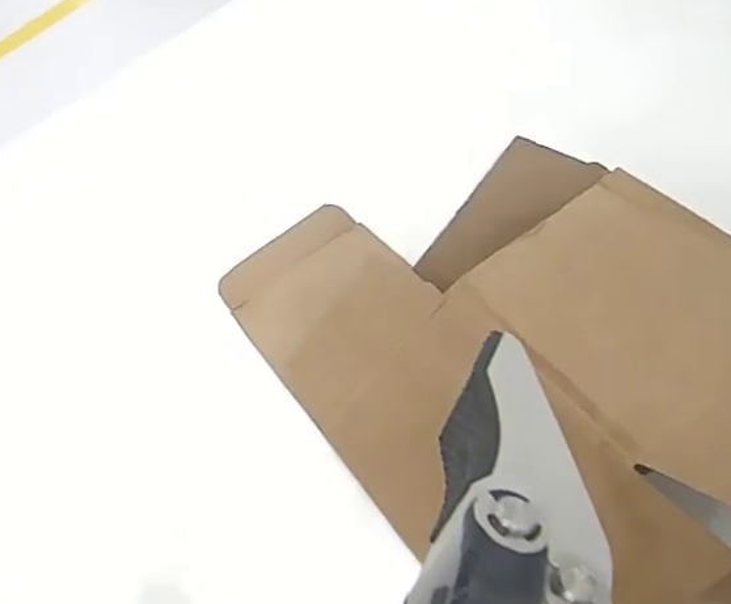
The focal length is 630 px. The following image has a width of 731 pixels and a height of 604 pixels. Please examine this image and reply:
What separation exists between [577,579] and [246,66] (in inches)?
15.28

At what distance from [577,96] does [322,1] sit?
0.181 meters

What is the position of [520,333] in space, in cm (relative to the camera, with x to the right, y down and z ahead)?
(4.7, 1.0, 22.2)

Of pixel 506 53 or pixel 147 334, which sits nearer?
pixel 147 334

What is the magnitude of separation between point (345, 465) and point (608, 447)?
103 millimetres

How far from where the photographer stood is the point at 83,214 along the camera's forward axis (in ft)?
1.207

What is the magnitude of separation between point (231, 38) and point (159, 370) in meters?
0.254

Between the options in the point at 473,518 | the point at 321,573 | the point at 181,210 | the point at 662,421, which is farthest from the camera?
the point at 181,210

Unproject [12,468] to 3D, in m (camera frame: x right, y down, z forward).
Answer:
(-0.173, 0.086, 0.282)

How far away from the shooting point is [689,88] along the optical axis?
1.141ft

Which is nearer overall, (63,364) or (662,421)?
(662,421)

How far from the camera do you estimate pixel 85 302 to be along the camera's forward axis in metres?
0.332

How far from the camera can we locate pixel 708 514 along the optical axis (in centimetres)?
24.3

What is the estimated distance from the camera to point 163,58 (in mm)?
434

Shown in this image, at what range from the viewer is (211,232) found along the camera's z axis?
346 millimetres

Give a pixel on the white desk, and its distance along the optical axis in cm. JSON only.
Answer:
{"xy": [126, 338], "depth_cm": 31.5}

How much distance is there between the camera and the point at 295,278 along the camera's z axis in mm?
312

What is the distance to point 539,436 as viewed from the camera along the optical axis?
0.112m
